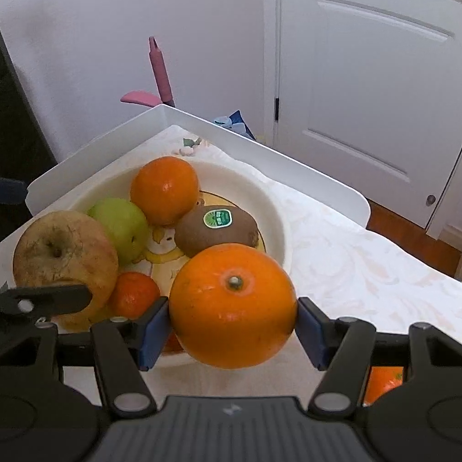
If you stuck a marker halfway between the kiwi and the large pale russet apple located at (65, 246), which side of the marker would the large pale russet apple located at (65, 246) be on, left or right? Left
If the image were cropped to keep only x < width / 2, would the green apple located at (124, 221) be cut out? No
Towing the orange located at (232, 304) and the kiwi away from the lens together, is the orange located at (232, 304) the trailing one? Yes
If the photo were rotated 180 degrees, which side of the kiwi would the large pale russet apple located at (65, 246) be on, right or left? Right
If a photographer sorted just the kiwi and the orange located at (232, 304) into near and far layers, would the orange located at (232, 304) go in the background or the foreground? The foreground
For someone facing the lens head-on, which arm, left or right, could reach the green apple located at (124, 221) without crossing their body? Right
